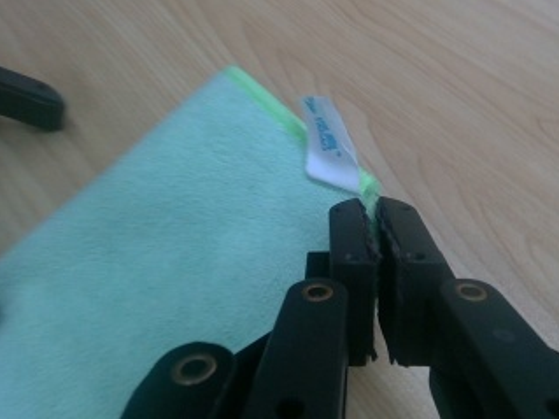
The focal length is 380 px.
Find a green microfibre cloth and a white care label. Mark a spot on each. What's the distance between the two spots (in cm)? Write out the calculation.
Green microfibre cloth: at (160, 267), depth ~ 13.4 cm
White care label: at (332, 167), depth ~ 15.8 cm
Offset in the image plane ~ 7.1 cm
Depth offset = 15.8 - 13.4 = 2.4 cm
Total distance = sqrt(offset in the image plane**2 + depth offset**2) = sqrt(7.1**2 + 2.4**2) = 7.5 cm
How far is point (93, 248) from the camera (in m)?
0.142
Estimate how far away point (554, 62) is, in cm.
18.2
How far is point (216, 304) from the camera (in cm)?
12.4
